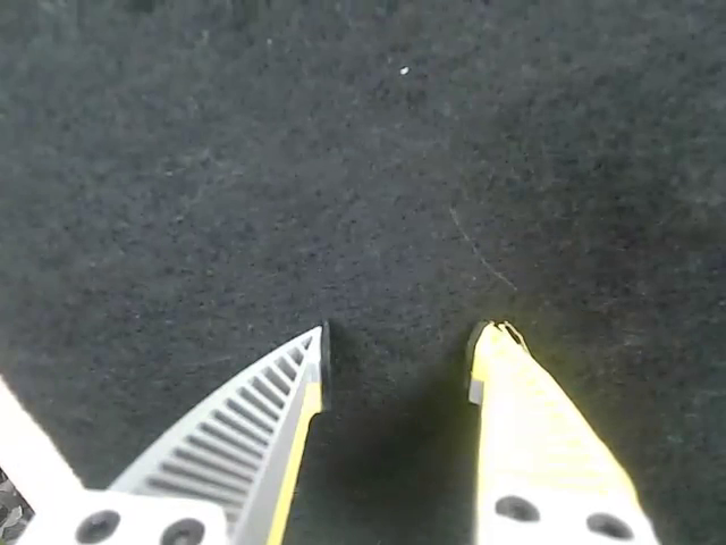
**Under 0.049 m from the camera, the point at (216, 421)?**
nope

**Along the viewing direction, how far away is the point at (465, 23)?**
0.119 m

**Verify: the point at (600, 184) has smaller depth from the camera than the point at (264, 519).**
nope

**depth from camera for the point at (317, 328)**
0.133 m

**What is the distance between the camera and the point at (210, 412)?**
0.097 m

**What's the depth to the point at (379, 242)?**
0.131 m

